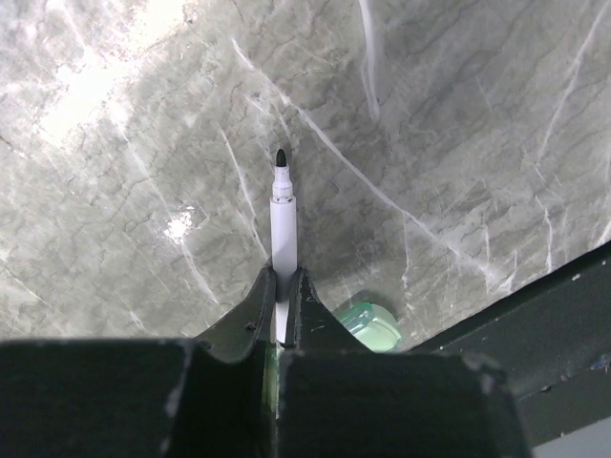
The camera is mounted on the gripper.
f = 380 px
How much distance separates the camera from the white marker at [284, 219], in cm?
Roughly 13.0 cm

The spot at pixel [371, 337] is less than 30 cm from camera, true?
Yes

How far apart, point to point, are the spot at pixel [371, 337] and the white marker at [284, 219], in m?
Roughly 0.065 m

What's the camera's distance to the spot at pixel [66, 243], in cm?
Roughly 14.0 cm

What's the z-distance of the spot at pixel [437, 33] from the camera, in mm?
Roughly 108 mm

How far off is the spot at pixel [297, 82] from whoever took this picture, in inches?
Roughly 4.5 in

